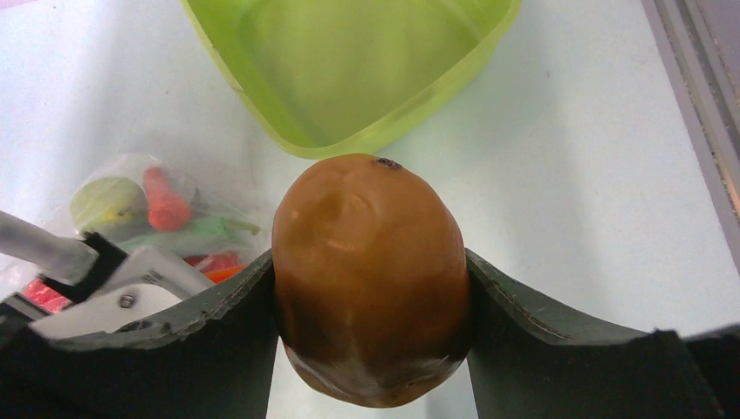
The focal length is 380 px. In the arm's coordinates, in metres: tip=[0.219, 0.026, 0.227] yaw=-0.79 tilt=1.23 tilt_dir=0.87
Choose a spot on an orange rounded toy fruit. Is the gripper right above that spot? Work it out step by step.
Orange rounded toy fruit: at (373, 283)
Spot straight below the gripper: (371, 254)
Error right in the image ~ 0.013 m
Error up in the image ~ -0.018 m
Image right, in the arm's axes = (cos(yaw), sin(yaw)) = (cos(-0.79), sin(-0.79)) = (0.704, -0.710)
Image up, in the arm's axes = (-sin(yaw), cos(yaw)) = (0.710, 0.704)
Move = error right * image right + error up * image up = 0.013 * (0.704, -0.710) + (-0.018) * (0.710, 0.704) = (-0.004, -0.022) m
Goal = tip + move = (0.219, 0.026) + (-0.004, -0.022) = (0.215, 0.004) m
Length of the move = sqrt((-0.004)**2 + (-0.022)**2) = 0.022 m
Lined up (within 0.02 m)? 0.022 >= 0.02, so no
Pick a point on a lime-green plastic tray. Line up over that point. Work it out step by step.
Lime-green plastic tray: at (343, 69)
Spot straight below the gripper: (371, 254)
Error right in the image ~ -0.087 m
Error up in the image ~ 0.269 m
Image right, in the arm's axes = (cos(yaw), sin(yaw)) = (cos(-0.79), sin(-0.79)) = (0.704, -0.710)
Image up, in the arm's axes = (-sin(yaw), cos(yaw)) = (0.710, 0.704)
Move = error right * image right + error up * image up = -0.087 * (0.704, -0.710) + 0.269 * (0.710, 0.704) = (0.130, 0.251) m
Goal = tip + move = (0.219, 0.026) + (0.130, 0.251) = (0.349, 0.277) m
Length of the move = sqrt(0.130**2 + 0.251**2) = 0.283 m
Lined up to begin with (within 0.02 m)? 0.283 >= 0.02, so no
